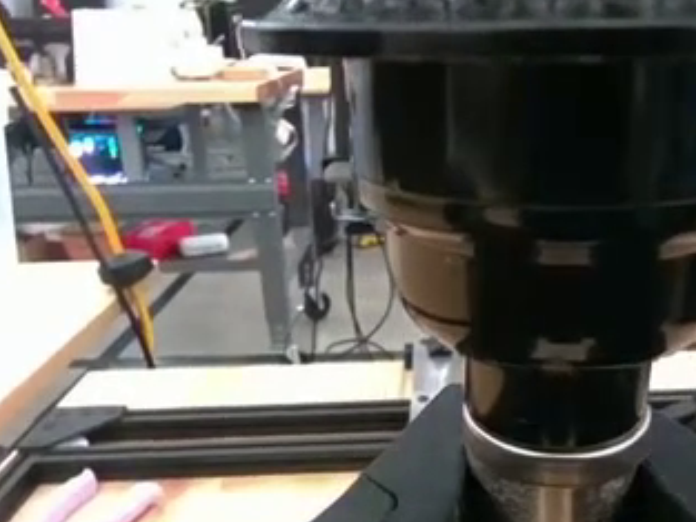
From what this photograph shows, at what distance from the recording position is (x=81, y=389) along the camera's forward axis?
1.831ft

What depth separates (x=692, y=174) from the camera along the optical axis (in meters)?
0.06

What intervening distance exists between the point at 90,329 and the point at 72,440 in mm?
169

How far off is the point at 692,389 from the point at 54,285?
1.876 ft

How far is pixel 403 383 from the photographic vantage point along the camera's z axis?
1.717 feet

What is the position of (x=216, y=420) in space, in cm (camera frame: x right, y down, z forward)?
(-8.3, 10.5, 48.9)

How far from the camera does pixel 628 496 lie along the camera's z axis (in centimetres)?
7.3

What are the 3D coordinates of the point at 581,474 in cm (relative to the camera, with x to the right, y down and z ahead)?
(2.4, 2.2, 7.1)

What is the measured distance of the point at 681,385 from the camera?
1.636 feet

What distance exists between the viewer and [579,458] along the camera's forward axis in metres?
0.07

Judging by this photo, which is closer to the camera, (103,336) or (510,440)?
(510,440)

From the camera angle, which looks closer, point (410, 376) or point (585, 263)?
point (585, 263)

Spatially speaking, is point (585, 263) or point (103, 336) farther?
point (103, 336)

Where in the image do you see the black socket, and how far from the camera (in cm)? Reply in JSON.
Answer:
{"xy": [554, 178], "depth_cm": 5.9}

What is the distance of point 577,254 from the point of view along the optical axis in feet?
0.20

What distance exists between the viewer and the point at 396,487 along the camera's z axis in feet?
0.23
